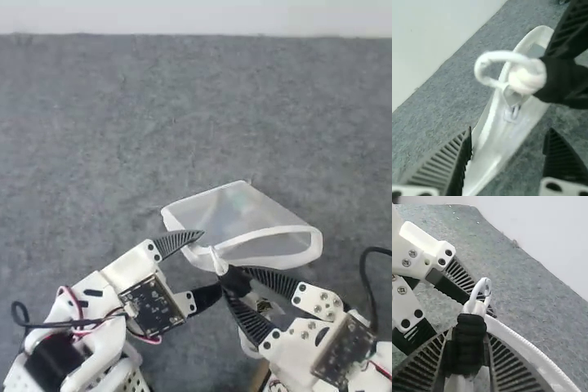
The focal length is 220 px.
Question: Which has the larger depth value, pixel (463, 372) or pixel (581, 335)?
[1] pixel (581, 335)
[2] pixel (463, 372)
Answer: 1

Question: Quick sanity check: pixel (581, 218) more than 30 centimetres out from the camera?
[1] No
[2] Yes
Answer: 2

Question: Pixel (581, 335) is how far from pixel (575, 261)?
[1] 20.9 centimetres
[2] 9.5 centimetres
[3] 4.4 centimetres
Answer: 1

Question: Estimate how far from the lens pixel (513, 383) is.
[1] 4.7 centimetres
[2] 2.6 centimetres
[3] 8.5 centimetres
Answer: 3

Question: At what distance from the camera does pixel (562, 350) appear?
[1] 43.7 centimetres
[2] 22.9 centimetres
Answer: 1

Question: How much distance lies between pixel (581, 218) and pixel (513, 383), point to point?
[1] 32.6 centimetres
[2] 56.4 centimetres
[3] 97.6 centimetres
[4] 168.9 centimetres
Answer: 2

